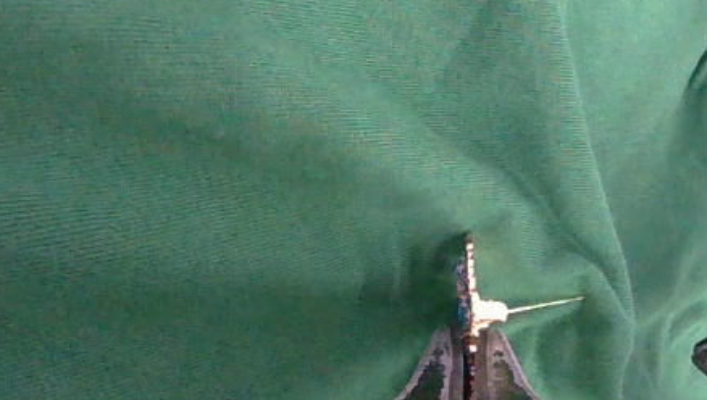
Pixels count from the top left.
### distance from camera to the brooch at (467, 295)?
5.7 inches

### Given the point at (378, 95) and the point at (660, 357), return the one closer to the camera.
The point at (378, 95)

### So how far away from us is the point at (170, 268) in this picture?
4.6 inches

